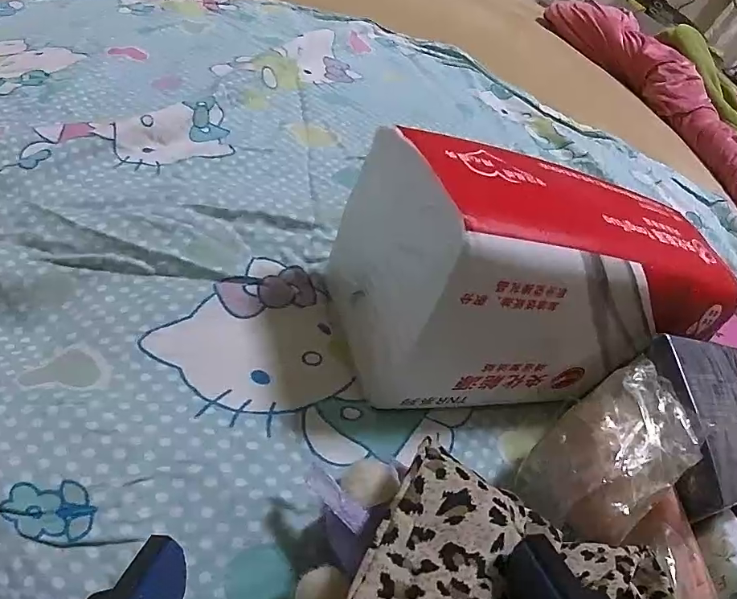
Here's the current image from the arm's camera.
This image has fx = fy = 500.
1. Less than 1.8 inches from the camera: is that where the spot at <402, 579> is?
no
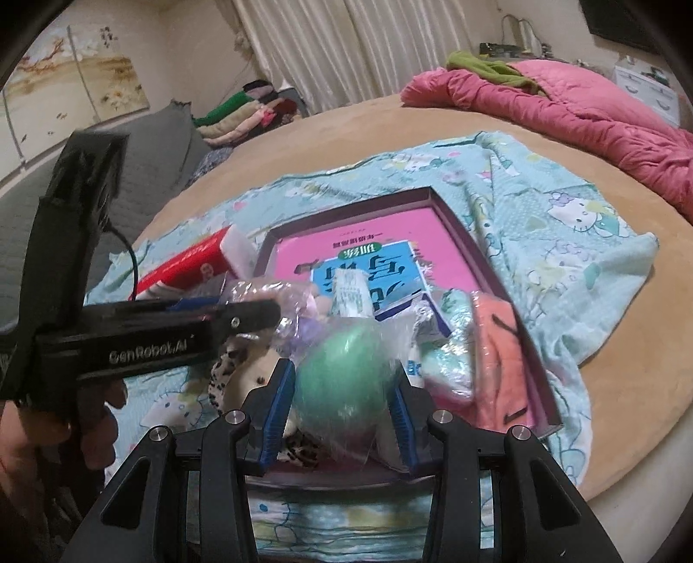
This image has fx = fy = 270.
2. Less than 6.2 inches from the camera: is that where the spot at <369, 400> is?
yes
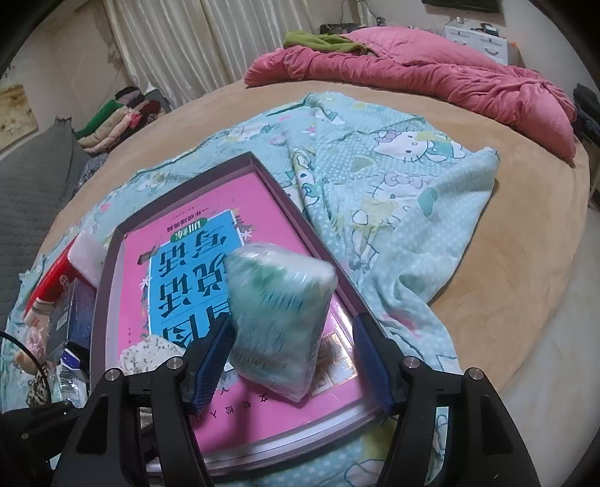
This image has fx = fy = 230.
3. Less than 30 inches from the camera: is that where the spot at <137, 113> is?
no
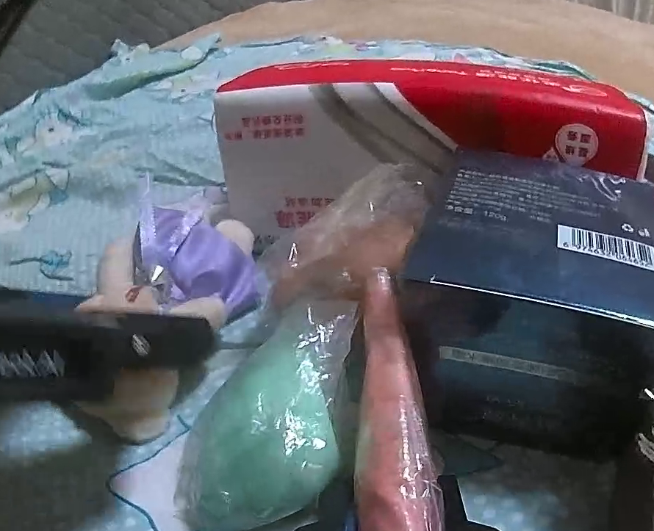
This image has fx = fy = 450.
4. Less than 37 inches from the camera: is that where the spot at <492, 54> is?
yes
